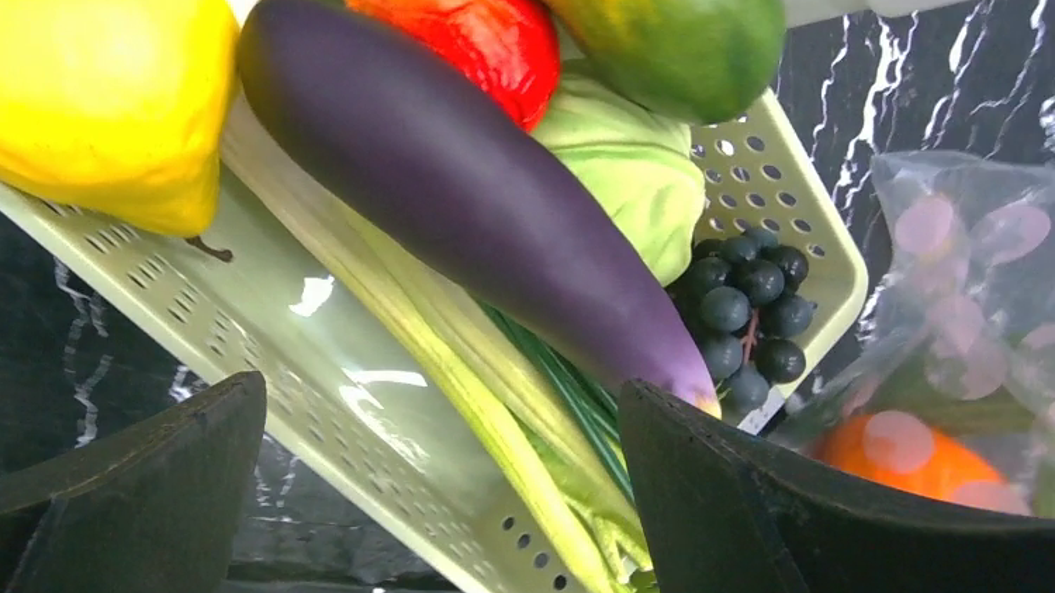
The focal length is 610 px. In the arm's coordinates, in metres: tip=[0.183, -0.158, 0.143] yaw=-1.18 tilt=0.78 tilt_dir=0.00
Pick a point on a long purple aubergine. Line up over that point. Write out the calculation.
Long purple aubergine: at (467, 187)
Going straight down, the gripper lands at: (338, 313)
Gap right in the image ≈ 0.010 m
Gap up in the image ≈ 0.050 m
Image right, in the arm's axes = (cos(yaw), sin(yaw)) = (cos(-1.18), sin(-1.18)) = (0.381, -0.925)
Image up, in the arm's axes = (-sin(yaw), cos(yaw)) = (0.925, 0.381)
Move = gap right * image right + gap up * image up = 0.010 * (0.381, -0.925) + 0.050 * (0.925, 0.381) = (0.050, 0.010) m
Target = tip + move = (0.183, -0.158) + (0.050, 0.010) = (0.233, -0.148) m
Distance to move = sqrt(0.050^2 + 0.010^2) = 0.051 m
Lined up already (within 0.02 m)? 0.051 >= 0.02, so no
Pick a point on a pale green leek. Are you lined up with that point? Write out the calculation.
Pale green leek: at (495, 398)
Going straight down, the gripper lands at: (338, 313)
Gap right in the image ≈ 0.046 m
Gap up in the image ≈ -0.025 m
Image right, in the arm's axes = (cos(yaw), sin(yaw)) = (cos(-1.18), sin(-1.18)) = (0.381, -0.925)
Image up, in the arm's axes = (-sin(yaw), cos(yaw)) = (0.925, 0.381)
Move = gap right * image right + gap up * image up = 0.046 * (0.381, -0.925) + (-0.025) * (0.925, 0.381) = (-0.006, -0.052) m
Target = tip + move = (0.183, -0.158) + (-0.006, -0.052) = (0.177, -0.210) m
Distance to move = sqrt((-0.006)^2 + (-0.052)^2) = 0.052 m
Lined up (within 0.02 m)? 0.052 >= 0.02, so no
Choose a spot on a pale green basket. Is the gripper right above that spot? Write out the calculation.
Pale green basket: at (312, 356)
Going straight down, the gripper lands at: (338, 313)
Gap right in the image ≈ -0.012 m
Gap up in the image ≈ -0.018 m
Image right, in the arm's axes = (cos(yaw), sin(yaw)) = (cos(-1.18), sin(-1.18)) = (0.381, -0.925)
Image up, in the arm's axes = (-sin(yaw), cos(yaw)) = (0.925, 0.381)
Move = gap right * image right + gap up * image up = -0.012 * (0.381, -0.925) + (-0.018) * (0.925, 0.381) = (-0.021, 0.004) m
Target = tip + move = (0.183, -0.158) + (-0.021, 0.004) = (0.162, -0.154) m
Distance to move = sqrt((-0.021)^2 + 0.004^2) = 0.021 m
Lined up (within 0.02 m)? 0.021 >= 0.02, so no
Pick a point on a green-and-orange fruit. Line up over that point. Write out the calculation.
Green-and-orange fruit: at (664, 33)
Going straight down, the gripper lands at: (338, 313)
Gap right in the image ≈ 0.068 m
Gap up in the image ≈ 0.092 m
Image right, in the arm's axes = (cos(yaw), sin(yaw)) = (cos(-1.18), sin(-1.18)) = (0.381, -0.925)
Image up, in the arm's axes = (-sin(yaw), cos(yaw)) = (0.925, 0.381)
Move = gap right * image right + gap up * image up = 0.068 * (0.381, -0.925) + 0.092 * (0.925, 0.381) = (0.111, -0.028) m
Target = tip + move = (0.183, -0.158) + (0.111, -0.028) = (0.294, -0.186) m
Distance to move = sqrt(0.111^2 + (-0.028)^2) = 0.114 m
Lined up already (within 0.02 m)? 0.114 >= 0.02, so no
